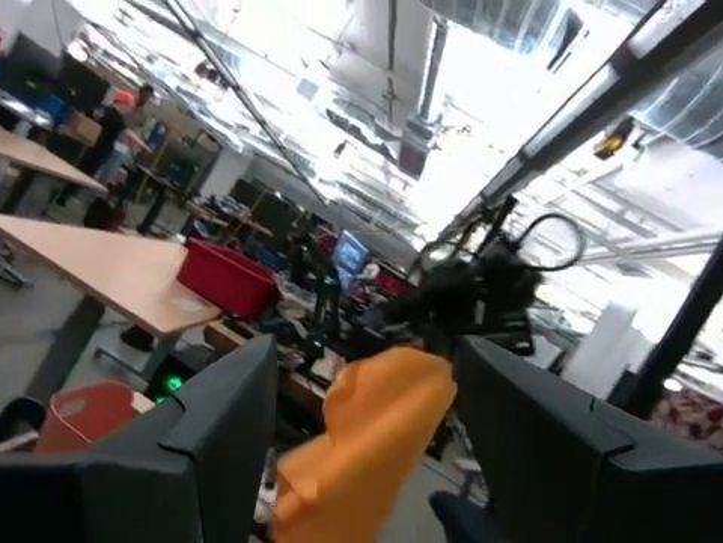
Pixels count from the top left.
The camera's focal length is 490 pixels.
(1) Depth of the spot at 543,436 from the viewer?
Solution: 7.3 centimetres
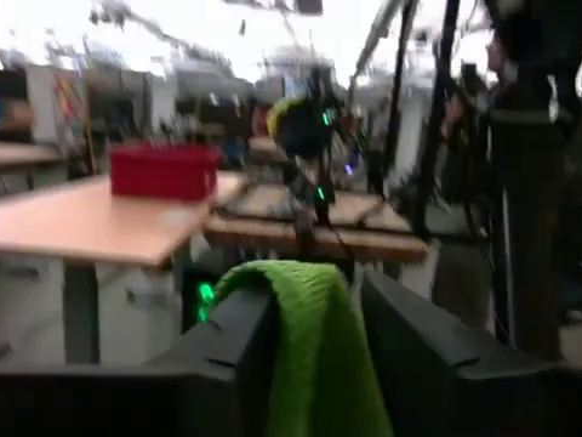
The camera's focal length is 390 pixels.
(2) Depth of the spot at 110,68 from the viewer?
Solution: 468.2 centimetres
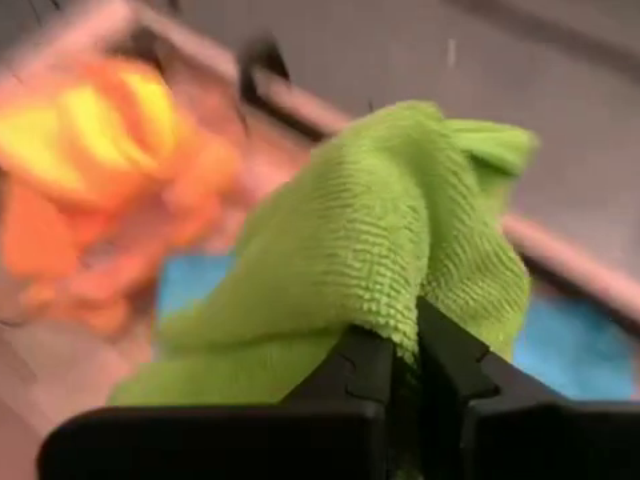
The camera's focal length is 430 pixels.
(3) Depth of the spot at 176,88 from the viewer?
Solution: 50.8 centimetres
